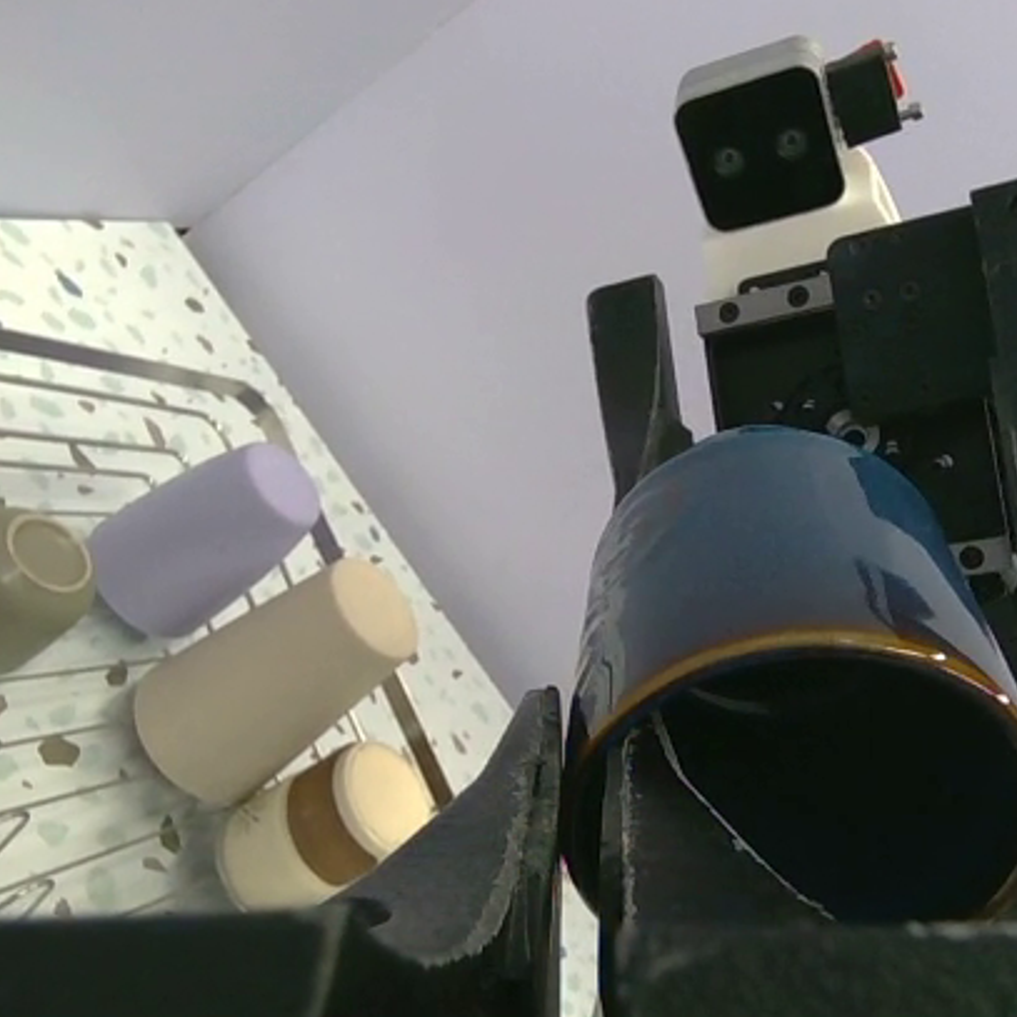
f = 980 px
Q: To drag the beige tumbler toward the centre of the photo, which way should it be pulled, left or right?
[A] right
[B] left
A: A
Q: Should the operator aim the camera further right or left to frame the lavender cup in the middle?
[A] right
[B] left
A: B
